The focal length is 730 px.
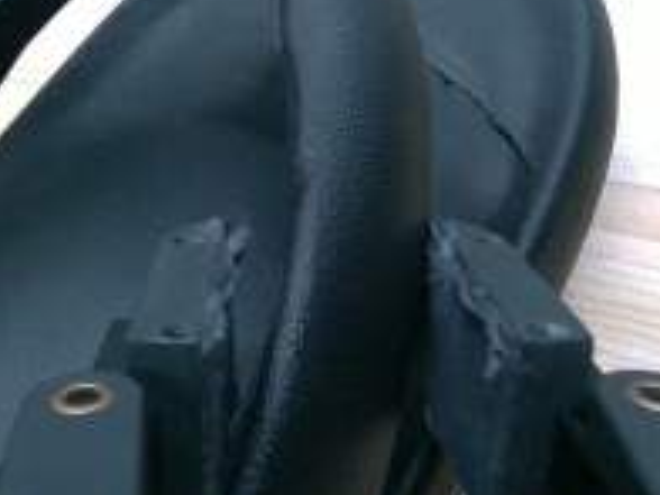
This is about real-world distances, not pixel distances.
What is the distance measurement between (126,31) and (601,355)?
128mm

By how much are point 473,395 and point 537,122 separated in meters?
0.07

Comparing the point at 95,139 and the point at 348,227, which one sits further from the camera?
the point at 95,139

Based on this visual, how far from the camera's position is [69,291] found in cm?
13.7

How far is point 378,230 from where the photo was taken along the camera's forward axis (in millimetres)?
86

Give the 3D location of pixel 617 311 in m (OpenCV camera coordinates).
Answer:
(0.054, 0.012, 0.143)

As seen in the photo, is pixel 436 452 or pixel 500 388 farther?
pixel 436 452

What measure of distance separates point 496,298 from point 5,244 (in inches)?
4.40

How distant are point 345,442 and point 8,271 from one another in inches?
3.68

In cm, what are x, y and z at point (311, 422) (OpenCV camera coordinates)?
(-0.2, 1.9, 7.8)

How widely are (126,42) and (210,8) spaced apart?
2.2 centimetres

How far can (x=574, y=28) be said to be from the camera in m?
0.15

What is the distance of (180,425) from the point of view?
70 millimetres

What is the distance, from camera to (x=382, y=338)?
8.4 centimetres

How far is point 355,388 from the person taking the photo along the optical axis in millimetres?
82

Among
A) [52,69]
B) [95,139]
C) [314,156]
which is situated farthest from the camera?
[52,69]

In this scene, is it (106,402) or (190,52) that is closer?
(106,402)

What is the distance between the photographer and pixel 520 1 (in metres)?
0.16

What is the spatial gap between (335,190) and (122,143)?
9.2cm

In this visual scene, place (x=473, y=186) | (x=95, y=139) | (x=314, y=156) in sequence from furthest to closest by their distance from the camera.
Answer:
1. (x=95, y=139)
2. (x=473, y=186)
3. (x=314, y=156)

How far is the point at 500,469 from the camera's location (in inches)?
2.93

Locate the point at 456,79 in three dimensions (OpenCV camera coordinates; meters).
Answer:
(0.024, -0.033, 0.145)

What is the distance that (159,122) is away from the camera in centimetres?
16.2
